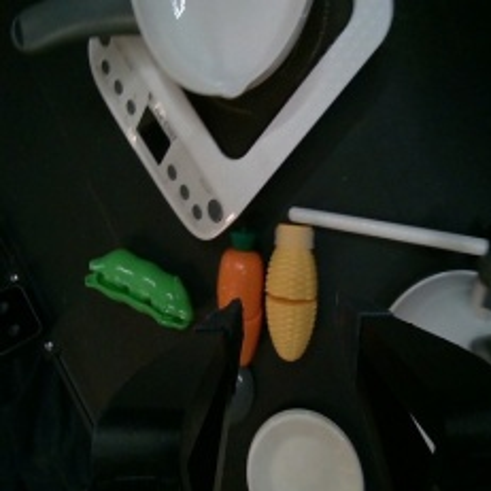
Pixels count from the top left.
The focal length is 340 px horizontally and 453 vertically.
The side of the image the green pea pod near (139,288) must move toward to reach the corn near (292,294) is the right.
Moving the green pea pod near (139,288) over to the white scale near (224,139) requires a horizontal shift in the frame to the right.
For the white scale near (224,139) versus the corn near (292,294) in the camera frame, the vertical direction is up.
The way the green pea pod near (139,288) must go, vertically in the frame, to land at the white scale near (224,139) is up.
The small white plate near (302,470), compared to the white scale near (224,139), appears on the right side in the image.
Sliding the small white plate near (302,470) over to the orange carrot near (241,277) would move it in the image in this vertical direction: up.
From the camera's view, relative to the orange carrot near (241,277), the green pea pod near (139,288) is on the left.
